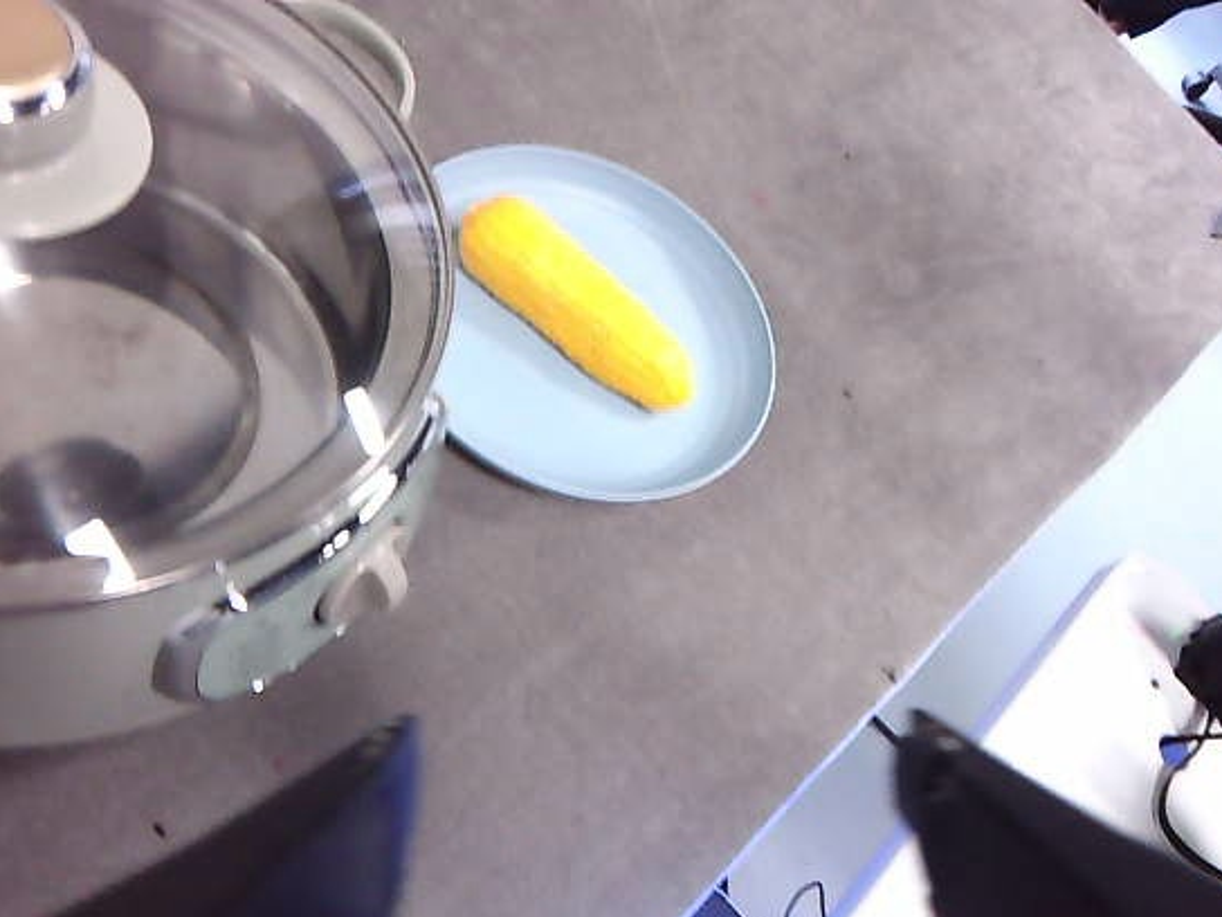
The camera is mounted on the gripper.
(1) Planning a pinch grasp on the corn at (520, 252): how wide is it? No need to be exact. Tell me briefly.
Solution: The corn at (520, 252): about 42 mm.
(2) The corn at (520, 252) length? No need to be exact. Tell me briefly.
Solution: I make the corn at (520, 252) about 133 mm.
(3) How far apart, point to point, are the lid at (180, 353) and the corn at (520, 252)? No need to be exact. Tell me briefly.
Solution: Close to 164 mm.
